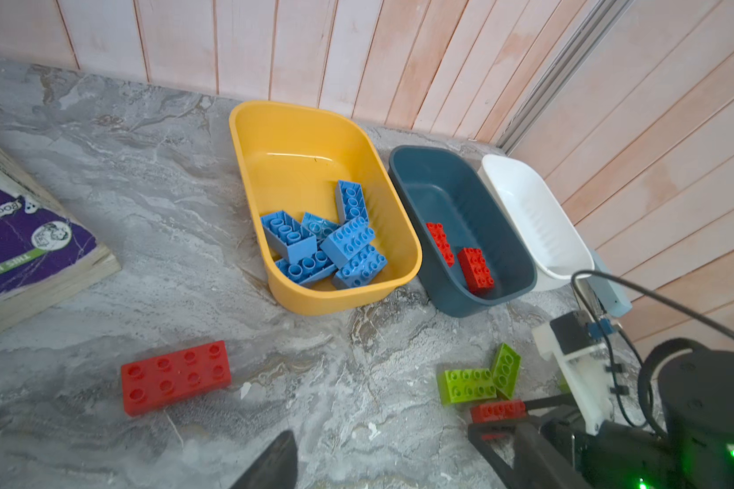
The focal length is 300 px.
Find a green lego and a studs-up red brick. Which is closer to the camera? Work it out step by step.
Green lego: at (469, 384), depth ≈ 33.1 cm
Studs-up red brick: at (162, 380), depth ≈ 21.4 cm
Compare the depths: 21.4 < 33.1
Closer to the camera: studs-up red brick
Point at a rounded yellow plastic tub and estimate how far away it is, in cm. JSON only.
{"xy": [300, 148], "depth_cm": 40.2}
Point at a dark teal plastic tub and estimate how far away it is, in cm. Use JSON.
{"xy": [445, 196], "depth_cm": 51.4}
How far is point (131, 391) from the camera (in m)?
0.20
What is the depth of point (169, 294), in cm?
26.3
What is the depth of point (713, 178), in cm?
49.2
